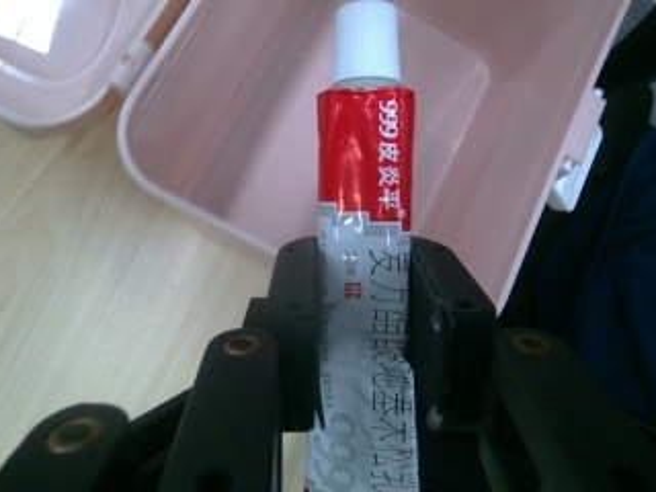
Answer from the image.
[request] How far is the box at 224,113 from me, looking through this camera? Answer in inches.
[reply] 11.2 in
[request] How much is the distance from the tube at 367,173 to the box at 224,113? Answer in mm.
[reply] 218 mm
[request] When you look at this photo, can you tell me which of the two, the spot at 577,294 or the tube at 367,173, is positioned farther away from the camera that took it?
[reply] the spot at 577,294
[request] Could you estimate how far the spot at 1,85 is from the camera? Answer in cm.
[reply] 16.3 cm
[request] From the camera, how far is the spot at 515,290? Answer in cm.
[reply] 39.1 cm
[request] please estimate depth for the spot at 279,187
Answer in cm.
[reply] 28.9 cm
